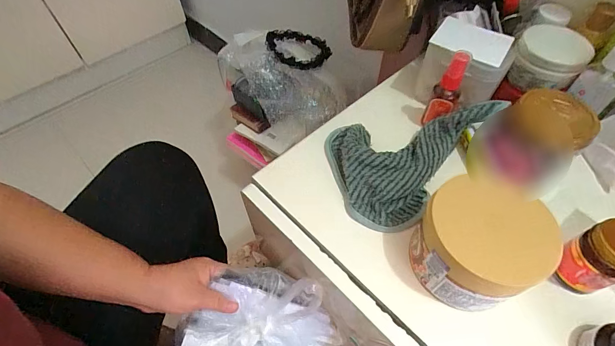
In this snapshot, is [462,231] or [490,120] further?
[490,120]

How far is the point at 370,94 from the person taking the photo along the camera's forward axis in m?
0.45

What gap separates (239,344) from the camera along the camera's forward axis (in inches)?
14.82

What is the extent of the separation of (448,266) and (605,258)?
125 millimetres

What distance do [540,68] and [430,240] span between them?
23.6 centimetres

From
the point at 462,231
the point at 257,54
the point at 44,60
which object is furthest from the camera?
the point at 44,60

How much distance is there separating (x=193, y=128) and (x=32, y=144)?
1.469 feet

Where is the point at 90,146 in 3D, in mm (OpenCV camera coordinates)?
(-682, -85, 1035)

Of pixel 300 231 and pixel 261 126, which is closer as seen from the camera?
pixel 300 231

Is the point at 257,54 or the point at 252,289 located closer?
the point at 252,289

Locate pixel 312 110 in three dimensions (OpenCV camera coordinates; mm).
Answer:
(9, -116, 611)

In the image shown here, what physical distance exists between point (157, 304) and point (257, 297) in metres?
0.11

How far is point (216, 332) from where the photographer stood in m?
0.38

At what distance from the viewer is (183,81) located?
1.16 meters

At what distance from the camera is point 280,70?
62.9 centimetres

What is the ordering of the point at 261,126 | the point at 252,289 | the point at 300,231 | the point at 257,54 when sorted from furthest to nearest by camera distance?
1. the point at 261,126
2. the point at 257,54
3. the point at 252,289
4. the point at 300,231

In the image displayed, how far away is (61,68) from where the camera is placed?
959 millimetres

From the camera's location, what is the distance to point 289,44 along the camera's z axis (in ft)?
2.08

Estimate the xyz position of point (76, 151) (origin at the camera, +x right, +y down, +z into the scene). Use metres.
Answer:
(-0.715, -0.066, 1.021)

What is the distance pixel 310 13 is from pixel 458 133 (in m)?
0.52

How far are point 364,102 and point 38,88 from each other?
1.00 meters

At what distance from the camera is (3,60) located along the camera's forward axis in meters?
0.88

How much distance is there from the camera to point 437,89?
37.3 cm
